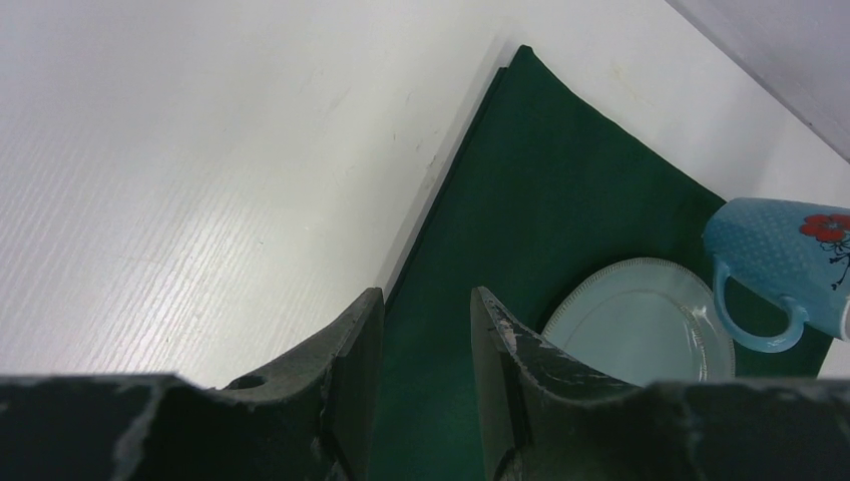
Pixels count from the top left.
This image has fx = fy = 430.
When the gripper slides sideways to push the mug, which side of the gripper trails, left or right, from the camera's view?
A: right B: left
-> B
Taking the mug as zero, is the gripper's sideways error toward the camera's left or right?
A: right B: left
-> B
Would a gripper nudging the green cloth near (564, 200) straight to the image's vertical midline push it left or right?
A: left B: right
-> A
To centre the plate near (635, 323) in view, should the wrist camera pan left or right?
A: right B: left
-> A
